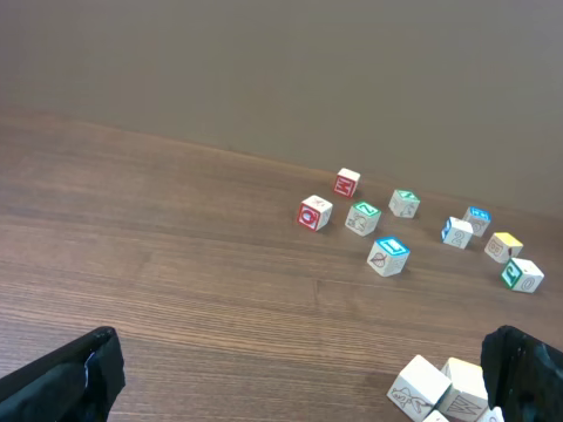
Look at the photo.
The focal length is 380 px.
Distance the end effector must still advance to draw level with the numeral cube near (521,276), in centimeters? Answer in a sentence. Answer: Along the tool axis, the numeral cube near (521,276) sits beyond the tool tip by 30.1 cm.
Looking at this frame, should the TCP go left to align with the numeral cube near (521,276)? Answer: no
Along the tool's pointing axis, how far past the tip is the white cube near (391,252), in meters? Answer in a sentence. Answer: The axial distance from the jaws to the white cube near (391,252) is 0.281 m.
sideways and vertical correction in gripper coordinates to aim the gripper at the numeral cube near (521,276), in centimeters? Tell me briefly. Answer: Move the gripper 25.1 cm right and 19.4 cm down.
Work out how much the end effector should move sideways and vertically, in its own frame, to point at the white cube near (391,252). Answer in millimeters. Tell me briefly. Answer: Go 87 mm right and 148 mm down.
